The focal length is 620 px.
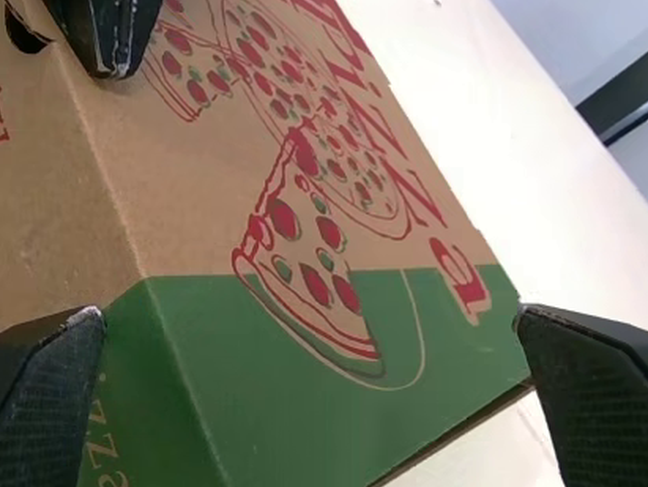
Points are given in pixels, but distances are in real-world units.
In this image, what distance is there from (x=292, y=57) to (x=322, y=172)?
0.180 ft

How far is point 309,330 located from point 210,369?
3.3 cm

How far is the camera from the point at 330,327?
5.23 inches

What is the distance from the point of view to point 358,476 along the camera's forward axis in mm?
112

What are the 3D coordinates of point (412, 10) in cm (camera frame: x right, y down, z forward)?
(6.6, -17.8, 48.5)

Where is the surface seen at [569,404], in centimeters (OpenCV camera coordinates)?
(3.5, 2.3, 9.0)

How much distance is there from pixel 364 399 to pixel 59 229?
69 mm

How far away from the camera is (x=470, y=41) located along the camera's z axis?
515 mm

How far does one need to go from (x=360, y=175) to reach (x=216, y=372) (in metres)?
0.115

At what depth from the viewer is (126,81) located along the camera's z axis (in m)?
0.120

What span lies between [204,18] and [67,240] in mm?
91

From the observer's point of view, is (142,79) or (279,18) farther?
(279,18)

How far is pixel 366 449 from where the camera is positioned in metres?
0.118

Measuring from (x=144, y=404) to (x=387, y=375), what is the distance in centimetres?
6.4

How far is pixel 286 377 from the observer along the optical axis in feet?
0.362

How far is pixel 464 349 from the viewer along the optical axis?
0.618 ft

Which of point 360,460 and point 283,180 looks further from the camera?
point 283,180

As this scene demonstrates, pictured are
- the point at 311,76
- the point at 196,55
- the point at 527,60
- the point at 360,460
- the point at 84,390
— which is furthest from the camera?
the point at 527,60

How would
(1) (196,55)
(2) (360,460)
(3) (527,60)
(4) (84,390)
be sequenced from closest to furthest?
(4) (84,390), (2) (360,460), (1) (196,55), (3) (527,60)

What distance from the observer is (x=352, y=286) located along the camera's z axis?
0.152 meters

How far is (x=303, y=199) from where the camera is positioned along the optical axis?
0.157m

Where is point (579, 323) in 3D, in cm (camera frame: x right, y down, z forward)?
(3.6, 1.1, 8.9)

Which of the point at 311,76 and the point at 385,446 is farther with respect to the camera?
the point at 311,76
